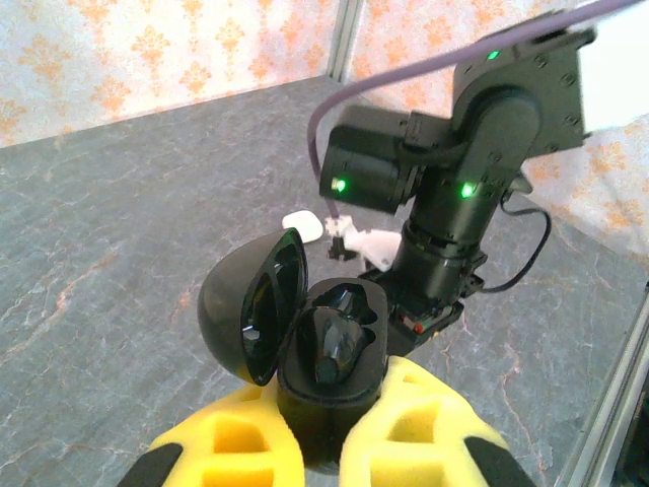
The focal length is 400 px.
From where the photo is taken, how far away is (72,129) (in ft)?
1.886

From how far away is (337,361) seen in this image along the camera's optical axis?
0.228 feet

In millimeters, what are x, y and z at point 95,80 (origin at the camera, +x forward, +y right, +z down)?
(562, -318, -233)

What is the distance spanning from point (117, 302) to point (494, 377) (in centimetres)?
39.1

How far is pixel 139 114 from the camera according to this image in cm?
63.2

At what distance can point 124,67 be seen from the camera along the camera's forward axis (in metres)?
0.579

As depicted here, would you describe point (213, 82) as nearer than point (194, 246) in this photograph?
No

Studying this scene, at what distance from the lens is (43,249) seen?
1.373 feet

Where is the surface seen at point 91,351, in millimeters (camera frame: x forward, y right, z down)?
(353, -203, 96)

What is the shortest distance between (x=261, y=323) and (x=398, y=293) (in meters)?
0.247

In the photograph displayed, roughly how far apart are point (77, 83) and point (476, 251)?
0.565m

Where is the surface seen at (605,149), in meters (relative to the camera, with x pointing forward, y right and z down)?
(0.616, 0.447, -0.148)

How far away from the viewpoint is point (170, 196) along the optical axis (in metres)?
0.512

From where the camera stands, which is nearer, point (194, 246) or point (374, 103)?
point (194, 246)

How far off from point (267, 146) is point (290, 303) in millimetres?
571

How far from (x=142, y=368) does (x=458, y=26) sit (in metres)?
0.720

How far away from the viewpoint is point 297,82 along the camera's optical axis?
0.821m

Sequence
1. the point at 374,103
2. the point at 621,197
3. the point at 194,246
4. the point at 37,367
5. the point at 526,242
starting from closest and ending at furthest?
1. the point at 37,367
2. the point at 194,246
3. the point at 526,242
4. the point at 621,197
5. the point at 374,103

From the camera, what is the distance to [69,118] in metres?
0.566

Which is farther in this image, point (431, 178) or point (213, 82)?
point (213, 82)

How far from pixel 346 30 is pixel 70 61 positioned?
0.530 meters

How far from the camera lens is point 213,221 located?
49.5 centimetres

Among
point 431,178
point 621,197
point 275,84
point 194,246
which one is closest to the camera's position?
point 431,178
